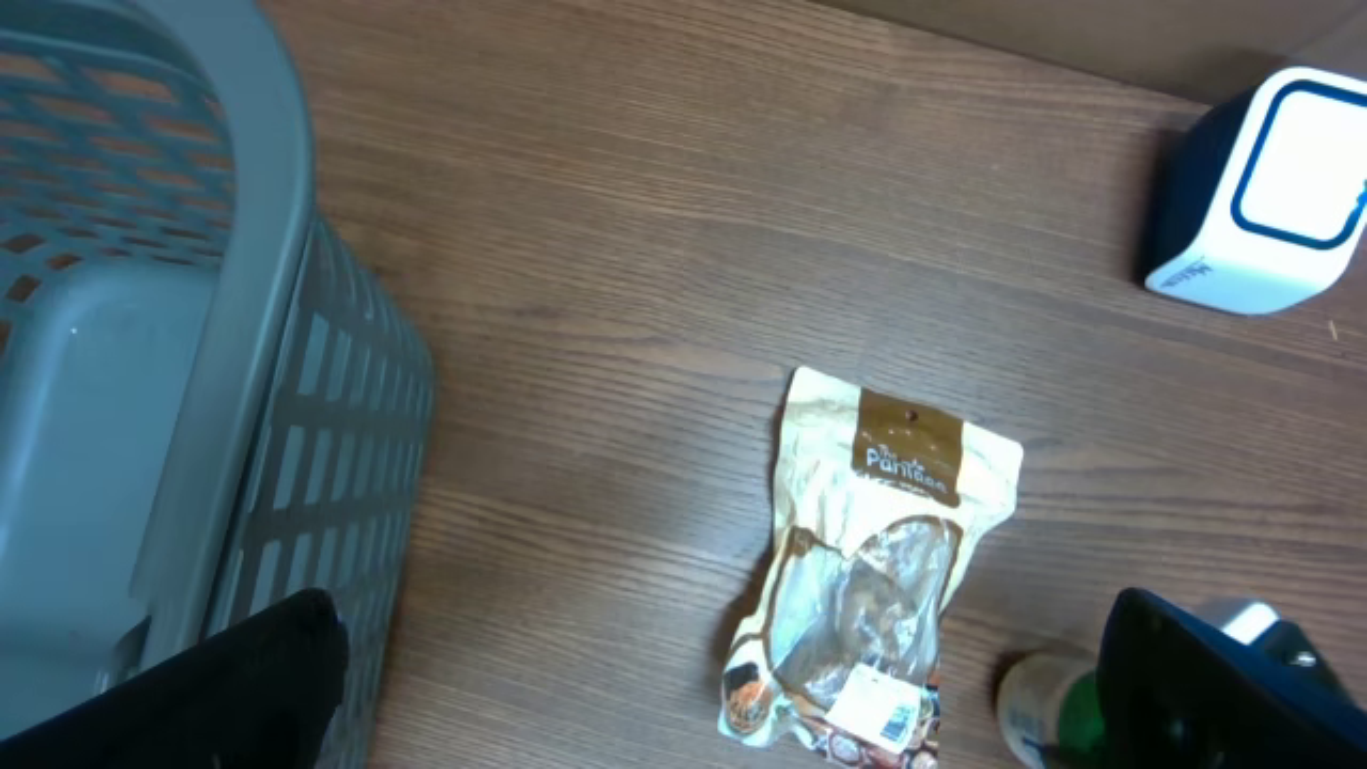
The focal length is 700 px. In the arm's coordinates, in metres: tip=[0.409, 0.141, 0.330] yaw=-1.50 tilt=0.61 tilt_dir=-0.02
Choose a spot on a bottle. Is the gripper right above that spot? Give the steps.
Bottle: at (1049, 705)
Going straight down, the gripper lands at: (651, 521)
Error right in the picture: about 0.210 m
Error up in the picture: about -0.092 m
Picture right, in the arm's axes = (cos(yaw), sin(yaw)) = (cos(-1.50), sin(-1.50)) = (0.071, -0.997)
Picture up, in the arm's axes = (-sin(yaw), cos(yaw)) = (0.997, 0.071)
Move = error right * picture right + error up * picture up = 0.210 * (0.071, -0.997) + (-0.092) * (0.997, 0.071) = (-0.077, -0.216) m
New position = tip + move = (0.409, 0.141) + (-0.077, -0.216) = (0.332, -0.075) m
Length of the move = sqrt((-0.077)^2 + (-0.216)^2) = 0.229 m
Lined up (within 0.02 m)? 0.229 >= 0.02, so no
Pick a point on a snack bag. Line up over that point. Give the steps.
Snack bag: at (876, 567)
Going straight down, the gripper lands at: (651, 521)
Error right in the picture: about 0.135 m
Error up in the picture: about -0.025 m
Picture right, in the arm's axes = (cos(yaw), sin(yaw)) = (cos(-1.50), sin(-1.50)) = (0.071, -0.997)
Picture up, in the arm's axes = (-sin(yaw), cos(yaw)) = (0.997, 0.071)
Move = error right * picture right + error up * picture up = 0.135 * (0.071, -0.997) + (-0.025) * (0.997, 0.071) = (-0.015, -0.136) m
New position = tip + move = (0.409, 0.141) + (-0.015, -0.136) = (0.394, 0.005) m
Length of the move = sqrt((-0.015)^2 + (-0.136)^2) = 0.137 m
Lined up before moving (within 0.02 m)? 0.137 >= 0.02, so no
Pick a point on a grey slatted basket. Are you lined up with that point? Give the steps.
Grey slatted basket: at (148, 385)
Going straight down, the gripper lands at: (651, 521)
Error right in the picture: about -0.298 m
Error up in the picture: about 0.077 m
Picture right, in the arm's axes = (cos(yaw), sin(yaw)) = (cos(-1.50), sin(-1.50)) = (0.071, -0.997)
Picture up, in the arm's axes = (-sin(yaw), cos(yaw)) = (0.997, 0.071)
Move = error right * picture right + error up * picture up = -0.298 * (0.071, -0.997) + 0.077 * (0.997, 0.071) = (0.056, 0.303) m
New position = tip + move = (0.409, 0.141) + (0.056, 0.303) = (0.465, 0.444) m
Length of the move = sqrt(0.056^2 + 0.303^2) = 0.308 m
Lined up (within 0.02 m)? 0.308 >= 0.02, so no
